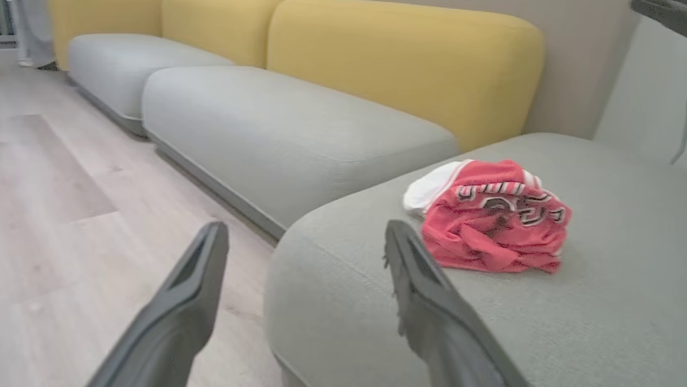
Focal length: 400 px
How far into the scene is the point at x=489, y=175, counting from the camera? 53 centimetres
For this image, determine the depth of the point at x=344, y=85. 161 centimetres
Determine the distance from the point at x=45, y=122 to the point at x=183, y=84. 96 centimetres
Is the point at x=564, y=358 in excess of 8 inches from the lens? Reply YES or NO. YES
